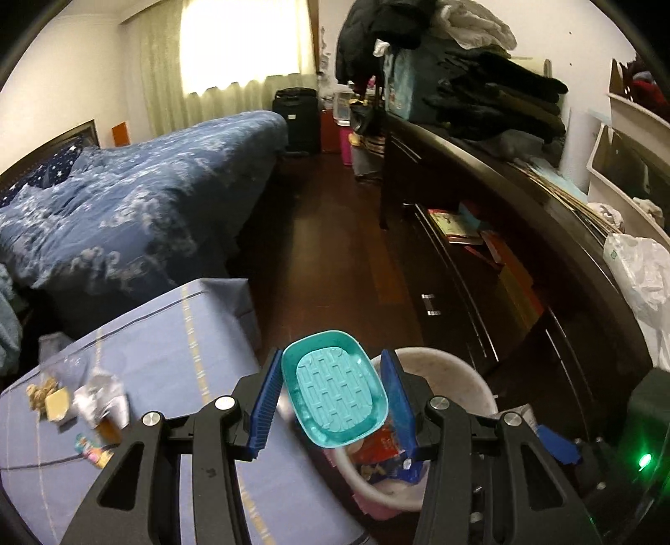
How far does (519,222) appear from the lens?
305mm

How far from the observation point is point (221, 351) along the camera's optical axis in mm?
250

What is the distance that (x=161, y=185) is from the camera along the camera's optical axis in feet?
1.47

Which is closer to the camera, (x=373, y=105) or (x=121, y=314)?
(x=121, y=314)

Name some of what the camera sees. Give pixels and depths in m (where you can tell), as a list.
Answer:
- long dark sideboard (523, 234): 0.302 m
- black suitcase (297, 122): 2.083 m
- teal plastic tray (335, 388): 0.109 m
- blue duvet (126, 201): 0.408 m
- white trash bin (469, 377): 0.306 m
- white plastic bag (641, 272)

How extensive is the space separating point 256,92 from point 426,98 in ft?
8.20

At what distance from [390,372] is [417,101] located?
33.79 inches

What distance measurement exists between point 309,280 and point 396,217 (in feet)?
1.50

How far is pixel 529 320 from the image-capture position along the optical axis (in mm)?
414

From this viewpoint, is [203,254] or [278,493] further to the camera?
[203,254]

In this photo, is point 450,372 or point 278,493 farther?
point 450,372

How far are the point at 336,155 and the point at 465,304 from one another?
2.38 m

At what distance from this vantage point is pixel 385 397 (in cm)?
10.7

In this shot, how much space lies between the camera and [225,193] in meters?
0.72

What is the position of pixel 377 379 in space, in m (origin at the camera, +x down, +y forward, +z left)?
(0.042, 0.112, -0.021)

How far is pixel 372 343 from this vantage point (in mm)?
845

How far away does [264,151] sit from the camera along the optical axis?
111.8cm

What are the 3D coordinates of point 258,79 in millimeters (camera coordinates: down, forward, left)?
(-2225, 1973, 762)
